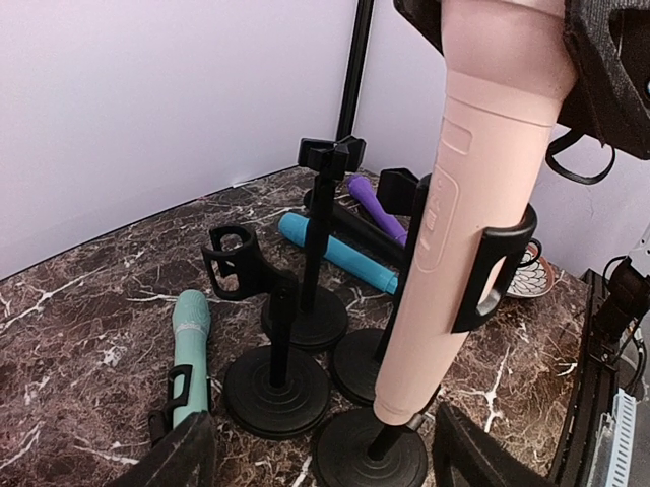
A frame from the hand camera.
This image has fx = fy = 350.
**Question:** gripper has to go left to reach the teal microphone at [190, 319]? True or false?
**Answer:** True.

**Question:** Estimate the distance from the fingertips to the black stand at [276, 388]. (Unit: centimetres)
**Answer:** The gap is 25.3cm.

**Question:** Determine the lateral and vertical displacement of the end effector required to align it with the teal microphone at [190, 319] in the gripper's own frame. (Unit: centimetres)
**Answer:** The gripper should go 14.0cm left and 13.0cm down.

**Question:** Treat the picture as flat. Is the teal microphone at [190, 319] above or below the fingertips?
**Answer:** The teal microphone at [190, 319] appears above the fingertips in the picture.

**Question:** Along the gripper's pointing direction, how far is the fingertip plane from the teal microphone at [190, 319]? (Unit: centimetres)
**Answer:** 22.8cm along the approach axis.

